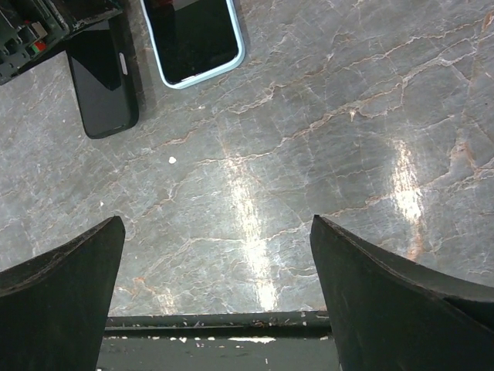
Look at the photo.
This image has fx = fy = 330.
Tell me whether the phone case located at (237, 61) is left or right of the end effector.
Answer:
The phone case located at (237, 61) lies to the gripper's right.
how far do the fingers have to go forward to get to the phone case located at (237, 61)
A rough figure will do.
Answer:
For the fingertips to be even with the phone case located at (237, 61), the arm must advance 161 mm.
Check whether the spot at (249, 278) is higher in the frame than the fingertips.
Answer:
No.
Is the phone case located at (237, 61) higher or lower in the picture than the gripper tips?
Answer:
In the picture, the phone case located at (237, 61) appears higher than the gripper tips.
